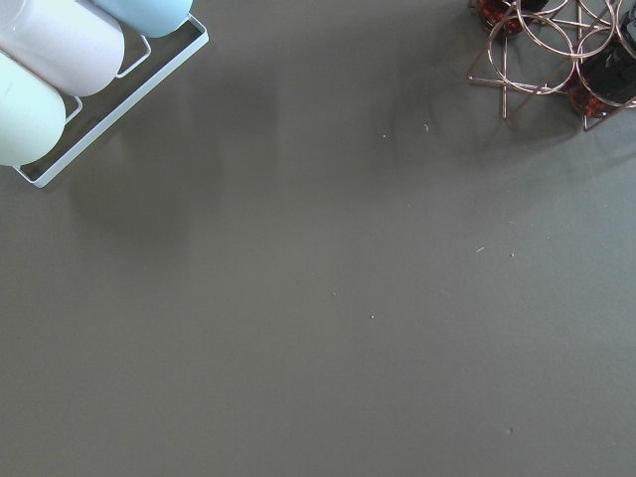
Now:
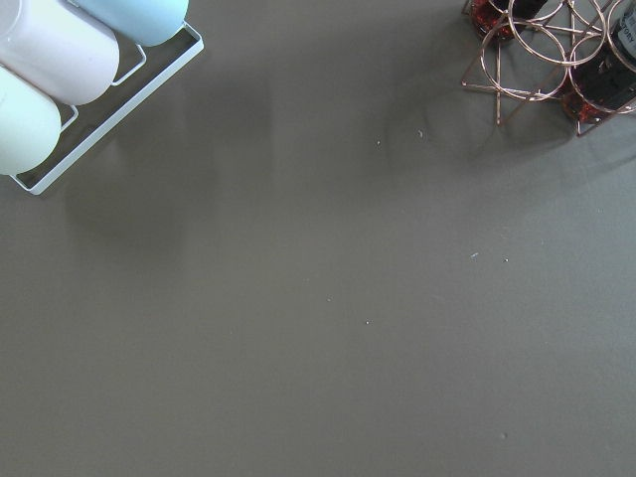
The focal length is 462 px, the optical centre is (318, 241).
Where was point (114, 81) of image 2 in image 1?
[119, 73]
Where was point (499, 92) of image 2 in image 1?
[505, 86]
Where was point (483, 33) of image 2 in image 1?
[490, 26]
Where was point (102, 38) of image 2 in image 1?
[108, 29]
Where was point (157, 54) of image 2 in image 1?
[162, 46]
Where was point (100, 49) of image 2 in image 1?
[106, 40]
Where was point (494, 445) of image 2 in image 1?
[499, 440]
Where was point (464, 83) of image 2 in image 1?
[470, 77]
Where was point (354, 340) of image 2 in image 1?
[359, 334]
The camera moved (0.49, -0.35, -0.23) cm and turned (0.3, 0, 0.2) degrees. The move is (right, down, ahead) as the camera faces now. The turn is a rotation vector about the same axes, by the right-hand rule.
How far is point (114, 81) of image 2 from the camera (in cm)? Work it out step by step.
In image 1: (119, 73)
Lens distortion: small
With the camera's turn undone = (119, 73) rotated by (-0.3, 0, -0.2) degrees = (119, 76)
Disparity in x = 119 - 114 = 5 px, too small to triangulate
Depth ≈ 46.5 cm
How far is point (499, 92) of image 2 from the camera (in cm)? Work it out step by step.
In image 1: (505, 86)
Lens distortion: small
With the camera's turn undone = (505, 86) rotated by (-0.3, 0, -0.2) degrees = (504, 88)
Disparity in x = 504 - 499 = 5 px, too small to triangulate
Depth ≈ 49.8 cm
